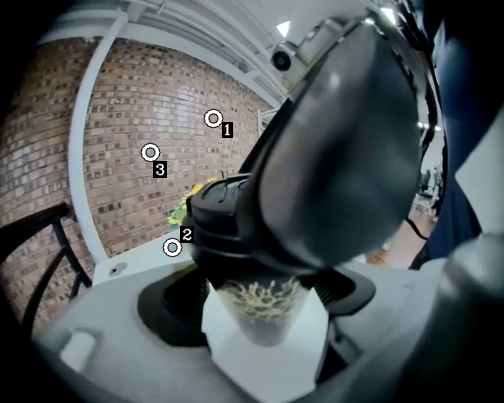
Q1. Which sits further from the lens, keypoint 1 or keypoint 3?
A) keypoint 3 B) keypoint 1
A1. B

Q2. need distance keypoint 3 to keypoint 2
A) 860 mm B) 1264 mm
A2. A

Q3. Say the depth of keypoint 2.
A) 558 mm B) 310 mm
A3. B

